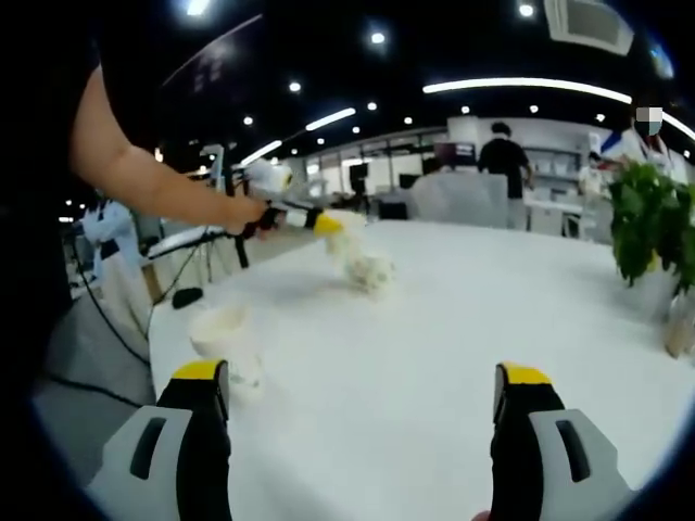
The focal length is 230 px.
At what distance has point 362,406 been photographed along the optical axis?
206 mm

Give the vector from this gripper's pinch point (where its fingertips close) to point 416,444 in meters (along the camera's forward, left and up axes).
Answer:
(0.026, -0.040, -0.106)

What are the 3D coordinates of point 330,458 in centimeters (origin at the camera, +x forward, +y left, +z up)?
(14.7, 2.4, -17.1)

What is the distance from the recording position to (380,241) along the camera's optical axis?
858 millimetres

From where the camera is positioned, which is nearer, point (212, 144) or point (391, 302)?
point (391, 302)

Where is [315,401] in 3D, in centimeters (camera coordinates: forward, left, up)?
(21.6, 4.7, -14.9)

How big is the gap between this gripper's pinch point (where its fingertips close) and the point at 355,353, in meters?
0.175

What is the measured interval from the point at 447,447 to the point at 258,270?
2.173ft

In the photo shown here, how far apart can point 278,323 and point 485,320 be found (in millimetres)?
345

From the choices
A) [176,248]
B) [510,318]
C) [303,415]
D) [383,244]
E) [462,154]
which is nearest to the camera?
[303,415]

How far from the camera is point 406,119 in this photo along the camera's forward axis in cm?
474.2

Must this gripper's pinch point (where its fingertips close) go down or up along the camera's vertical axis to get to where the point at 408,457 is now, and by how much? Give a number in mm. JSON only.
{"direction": "down", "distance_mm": 110}

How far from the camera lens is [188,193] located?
11.42 inches

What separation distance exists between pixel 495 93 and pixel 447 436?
17.876 ft

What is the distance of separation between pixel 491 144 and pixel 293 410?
2.380 metres

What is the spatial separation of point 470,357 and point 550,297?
0.251m

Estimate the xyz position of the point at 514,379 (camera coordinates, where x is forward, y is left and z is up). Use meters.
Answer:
(0.075, -0.069, -0.051)

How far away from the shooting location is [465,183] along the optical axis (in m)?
1.004

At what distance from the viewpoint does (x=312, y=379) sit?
9.77 inches

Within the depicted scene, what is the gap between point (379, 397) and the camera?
21.5 cm

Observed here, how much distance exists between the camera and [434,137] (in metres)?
4.680

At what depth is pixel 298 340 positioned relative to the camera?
328 mm

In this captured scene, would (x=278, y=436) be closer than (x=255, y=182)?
Yes

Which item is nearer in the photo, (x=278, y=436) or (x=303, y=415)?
(x=278, y=436)

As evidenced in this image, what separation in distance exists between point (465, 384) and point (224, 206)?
1.468 feet

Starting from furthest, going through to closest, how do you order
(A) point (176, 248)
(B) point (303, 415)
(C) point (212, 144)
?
1. (C) point (212, 144)
2. (A) point (176, 248)
3. (B) point (303, 415)

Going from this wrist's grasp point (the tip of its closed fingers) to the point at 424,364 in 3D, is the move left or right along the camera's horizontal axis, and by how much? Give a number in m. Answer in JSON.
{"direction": "right", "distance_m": 0.069}
